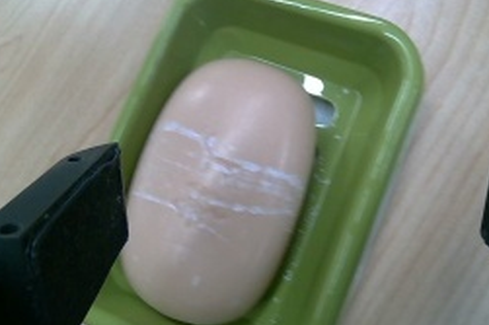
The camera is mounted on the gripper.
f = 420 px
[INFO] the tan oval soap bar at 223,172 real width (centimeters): 6
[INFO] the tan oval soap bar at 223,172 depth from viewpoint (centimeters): 14
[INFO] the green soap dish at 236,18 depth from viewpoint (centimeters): 16
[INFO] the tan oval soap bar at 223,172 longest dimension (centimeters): 9
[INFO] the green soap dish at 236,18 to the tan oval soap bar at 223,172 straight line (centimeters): 6
